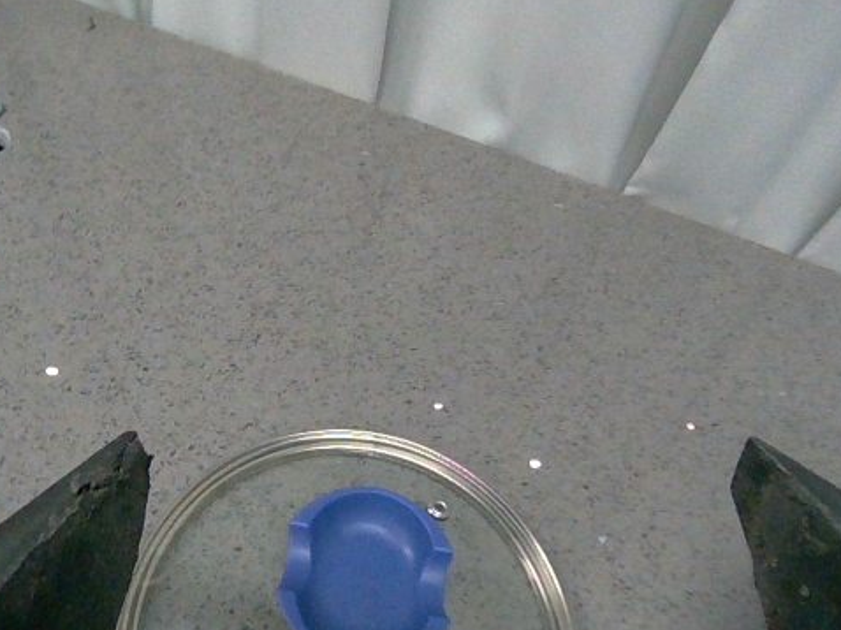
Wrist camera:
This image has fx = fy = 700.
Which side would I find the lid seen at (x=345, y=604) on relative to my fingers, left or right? left
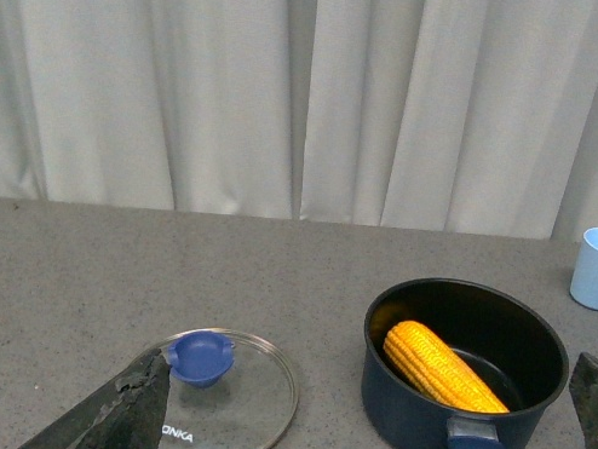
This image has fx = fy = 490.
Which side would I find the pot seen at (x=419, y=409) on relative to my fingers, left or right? right
